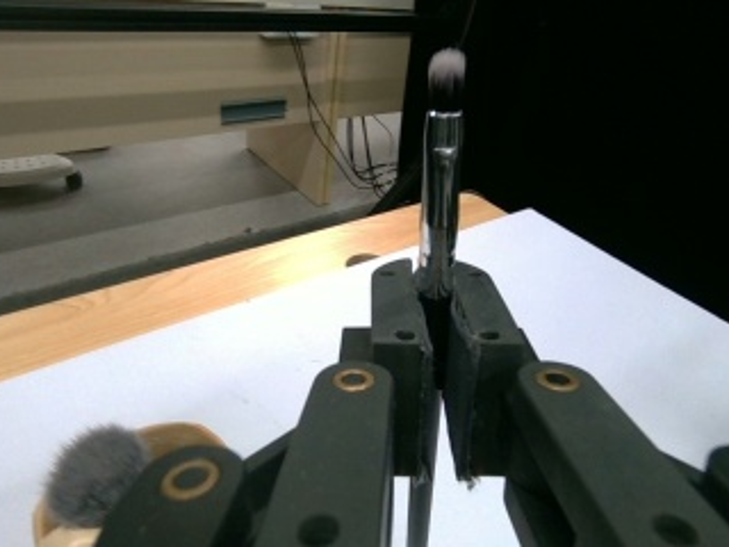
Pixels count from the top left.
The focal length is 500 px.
How much more remote from the camera is the spot at 126,142 than the spot at 399,363?

4.1 ft

How much more remote from the camera is the spot at 306,96 than the spot at 345,427?

4.9 ft

How much distance separates the camera from the spot at 472,121?

4.8 ft

Please verify whether the lens is less than 10 ft from the spot at 197,256.

Yes

How far is it from the spot at 306,96 over to the spot at 472,121?

1.7 ft

how far away is the spot at 575,224 from the camera in this shot

4.5 ft

How much distance lies between the spot at 197,256 and the spot at 399,363, point to point?

4.9 ft

How far apart are the spot at 126,142 and the spot at 575,224 in real space, point to point?

4.1 ft

